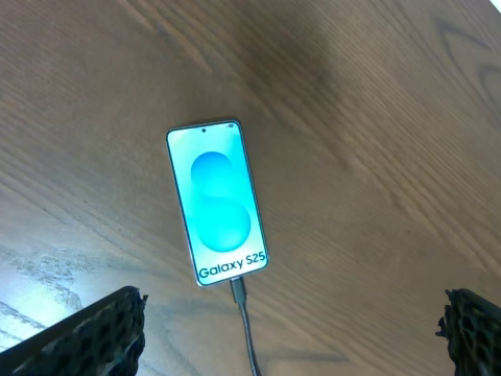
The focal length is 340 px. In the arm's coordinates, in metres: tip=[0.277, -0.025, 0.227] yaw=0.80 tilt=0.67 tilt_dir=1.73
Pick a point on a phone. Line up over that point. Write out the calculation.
Phone: pixel (206, 145)
Spot straight below the gripper: (183, 239)
Offset right in the picture ≈ 0.016 m
Offset up in the picture ≈ 0.087 m
Picture right, in the arm's axes = (cos(yaw), sin(yaw)) = (cos(0.80), sin(0.80)) = (0.697, 0.717)
Picture up, in the arm's axes = (-sin(yaw), cos(yaw)) = (-0.717, 0.697)
Move = offset right · picture right + offset up · picture up = 0.016 · (0.697, 0.717) + 0.087 · (-0.717, 0.697) = (-0.051, 0.072) m
Goal = tip + move = (0.277, -0.025) + (-0.051, 0.072) = (0.226, 0.047) m
Distance to move = √((-0.051)² + 0.072²) = 0.088 m
Lined up to begin with (within 0.02 m)? 0.088 ≥ 0.02, so no
